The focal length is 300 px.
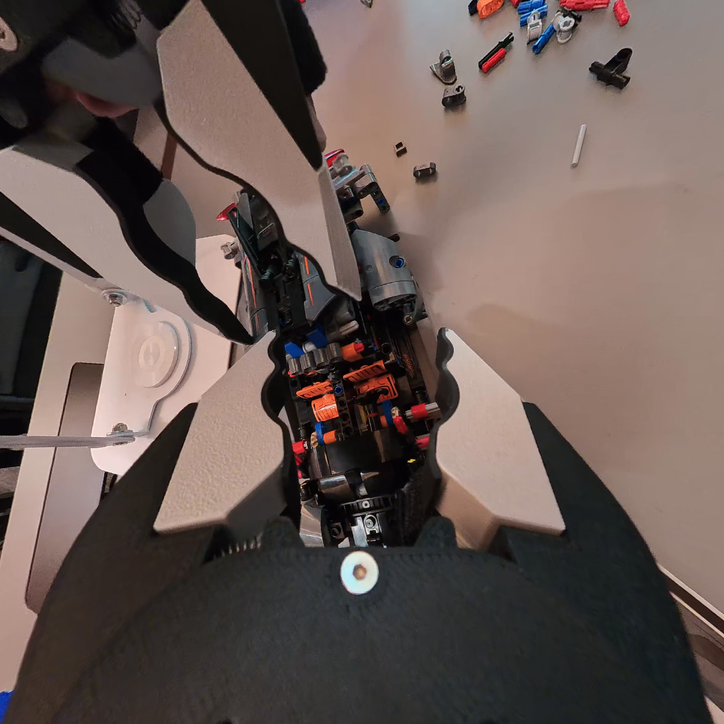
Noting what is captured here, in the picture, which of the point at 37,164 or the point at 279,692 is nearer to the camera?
the point at 279,692

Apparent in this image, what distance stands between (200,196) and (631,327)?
36.5cm

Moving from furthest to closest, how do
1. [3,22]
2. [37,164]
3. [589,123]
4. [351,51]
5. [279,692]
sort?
[351,51] → [589,123] → [37,164] → [3,22] → [279,692]

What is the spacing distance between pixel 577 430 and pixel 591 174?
0.145 m

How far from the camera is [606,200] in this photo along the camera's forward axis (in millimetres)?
170

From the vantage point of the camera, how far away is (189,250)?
0.139 meters

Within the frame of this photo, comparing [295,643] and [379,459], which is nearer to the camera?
[295,643]

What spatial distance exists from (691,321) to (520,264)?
84 millimetres

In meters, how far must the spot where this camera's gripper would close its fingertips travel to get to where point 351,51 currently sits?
0.268

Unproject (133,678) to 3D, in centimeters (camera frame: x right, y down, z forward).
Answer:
(-3.0, 4.1, 3.9)

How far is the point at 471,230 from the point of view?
19.6 cm

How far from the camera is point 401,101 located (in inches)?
9.07

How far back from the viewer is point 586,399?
160 mm

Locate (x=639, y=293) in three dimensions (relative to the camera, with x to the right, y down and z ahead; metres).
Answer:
(0.144, -0.036, 0.158)

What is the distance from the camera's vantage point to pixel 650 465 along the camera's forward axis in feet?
0.481

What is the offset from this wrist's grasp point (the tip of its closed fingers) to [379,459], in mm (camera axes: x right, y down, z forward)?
(9, 66, 5)

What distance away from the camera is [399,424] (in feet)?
0.505

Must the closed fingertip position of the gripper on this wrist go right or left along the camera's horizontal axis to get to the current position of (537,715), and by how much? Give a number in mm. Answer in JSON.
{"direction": "right", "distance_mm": 21}

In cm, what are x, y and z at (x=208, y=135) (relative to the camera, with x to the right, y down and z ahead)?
(-4.1, -6.0, 8.1)

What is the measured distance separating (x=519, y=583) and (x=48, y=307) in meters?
1.277

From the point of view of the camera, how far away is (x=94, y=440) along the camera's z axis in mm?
227

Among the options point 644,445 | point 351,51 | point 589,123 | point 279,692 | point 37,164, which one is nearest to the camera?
point 279,692

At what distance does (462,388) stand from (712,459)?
0.141 meters

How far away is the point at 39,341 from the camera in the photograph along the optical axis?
876 mm

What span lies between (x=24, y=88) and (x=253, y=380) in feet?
0.294

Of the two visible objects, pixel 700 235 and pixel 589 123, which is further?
pixel 589 123

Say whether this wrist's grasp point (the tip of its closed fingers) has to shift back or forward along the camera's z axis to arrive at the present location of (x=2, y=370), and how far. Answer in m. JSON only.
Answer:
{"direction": "forward", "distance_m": 0.659}
